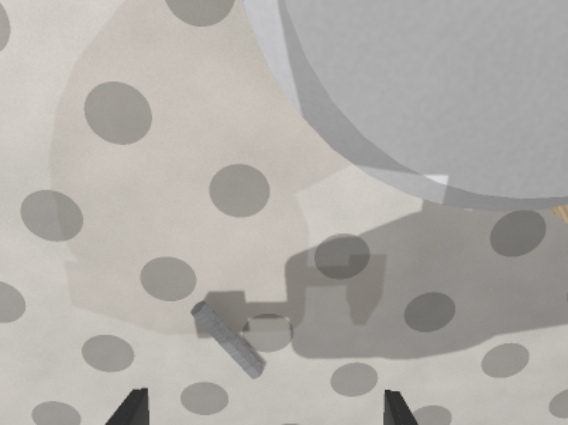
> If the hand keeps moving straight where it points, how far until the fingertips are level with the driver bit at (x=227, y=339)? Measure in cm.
around 4.5 centimeters
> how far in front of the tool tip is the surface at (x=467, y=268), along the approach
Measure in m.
around 0.049 meters
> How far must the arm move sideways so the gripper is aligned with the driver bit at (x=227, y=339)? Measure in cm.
2.0 centimeters left
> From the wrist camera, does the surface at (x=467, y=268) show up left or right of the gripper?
right
